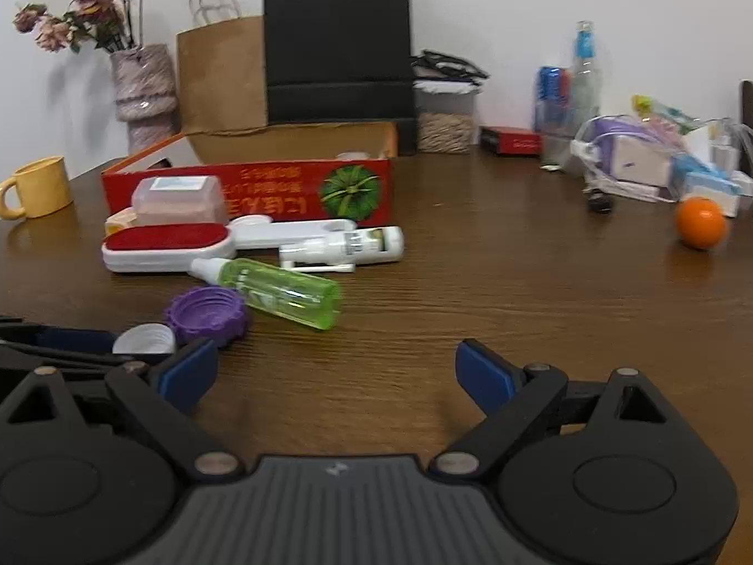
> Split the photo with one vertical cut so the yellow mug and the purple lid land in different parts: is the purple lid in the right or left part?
Right
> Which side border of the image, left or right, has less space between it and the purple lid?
Left
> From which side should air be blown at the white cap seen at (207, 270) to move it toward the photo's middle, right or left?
Left
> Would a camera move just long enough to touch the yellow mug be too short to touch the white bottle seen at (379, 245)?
No
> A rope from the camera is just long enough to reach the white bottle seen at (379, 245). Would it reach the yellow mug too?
No
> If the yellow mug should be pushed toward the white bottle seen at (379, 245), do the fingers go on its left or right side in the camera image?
Left
